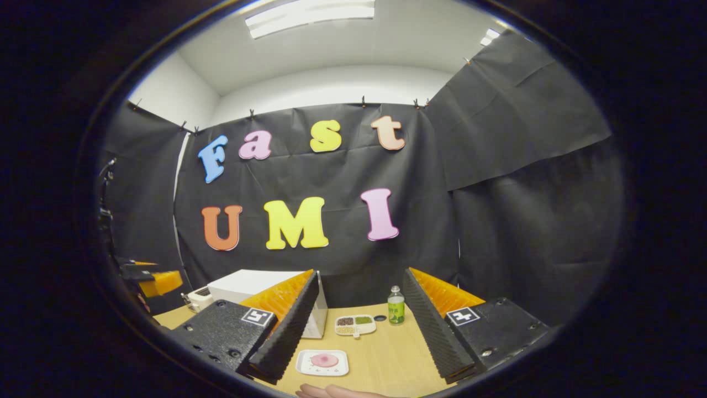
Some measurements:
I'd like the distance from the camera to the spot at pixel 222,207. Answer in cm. 84.2
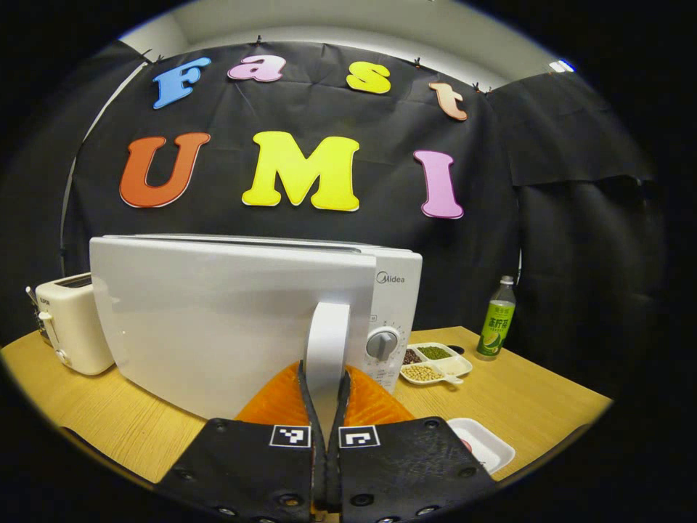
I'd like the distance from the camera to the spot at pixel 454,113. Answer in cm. 73.1
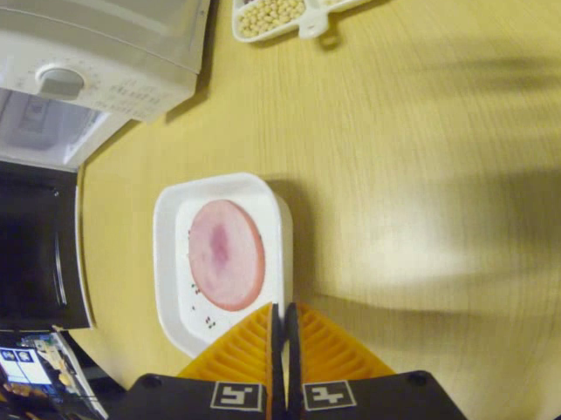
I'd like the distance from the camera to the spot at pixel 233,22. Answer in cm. 20.4
